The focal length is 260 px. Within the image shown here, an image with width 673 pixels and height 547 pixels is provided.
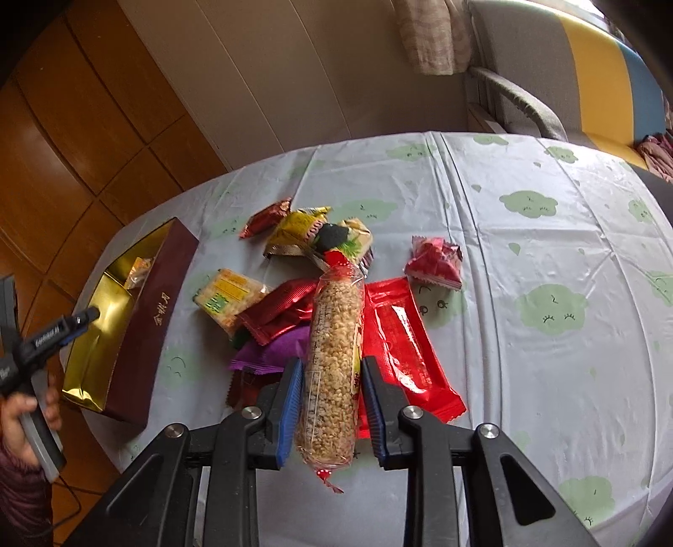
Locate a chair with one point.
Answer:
(589,63)

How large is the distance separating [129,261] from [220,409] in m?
0.376

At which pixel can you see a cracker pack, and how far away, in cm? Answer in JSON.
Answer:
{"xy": [227, 294], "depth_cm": 22.1}

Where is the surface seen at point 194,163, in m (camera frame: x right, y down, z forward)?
(-0.760, -0.731, 1.175)

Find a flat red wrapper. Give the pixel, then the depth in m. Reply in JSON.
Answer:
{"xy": [400, 344], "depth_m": 0.153}

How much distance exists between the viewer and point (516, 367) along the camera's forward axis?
0.132 metres

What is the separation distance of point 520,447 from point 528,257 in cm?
14.9

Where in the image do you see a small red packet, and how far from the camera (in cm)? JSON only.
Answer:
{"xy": [435, 262], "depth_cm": 16.7}

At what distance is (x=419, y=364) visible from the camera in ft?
0.467

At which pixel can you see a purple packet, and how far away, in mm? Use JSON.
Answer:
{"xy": [274, 349], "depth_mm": 153}

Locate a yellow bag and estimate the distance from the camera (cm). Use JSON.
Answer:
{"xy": [303, 232], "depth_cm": 21.3}

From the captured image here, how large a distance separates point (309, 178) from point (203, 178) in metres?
1.266

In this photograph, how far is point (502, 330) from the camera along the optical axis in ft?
0.490

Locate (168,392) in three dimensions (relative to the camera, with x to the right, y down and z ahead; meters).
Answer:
(-0.164, 0.099, 0.210)

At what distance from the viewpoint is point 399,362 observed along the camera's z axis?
5.71 inches

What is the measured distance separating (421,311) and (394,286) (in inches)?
1.04

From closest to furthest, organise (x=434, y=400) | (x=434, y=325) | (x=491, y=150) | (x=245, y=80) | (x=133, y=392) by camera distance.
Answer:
(x=434, y=400), (x=434, y=325), (x=133, y=392), (x=491, y=150), (x=245, y=80)

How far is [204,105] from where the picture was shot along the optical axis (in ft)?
3.358

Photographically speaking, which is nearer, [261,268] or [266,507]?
[266,507]

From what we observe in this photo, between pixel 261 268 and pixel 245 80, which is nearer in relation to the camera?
pixel 261 268

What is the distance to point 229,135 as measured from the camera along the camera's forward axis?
1.206 meters

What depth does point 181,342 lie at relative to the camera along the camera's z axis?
241 millimetres

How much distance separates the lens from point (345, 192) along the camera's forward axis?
0.926 feet
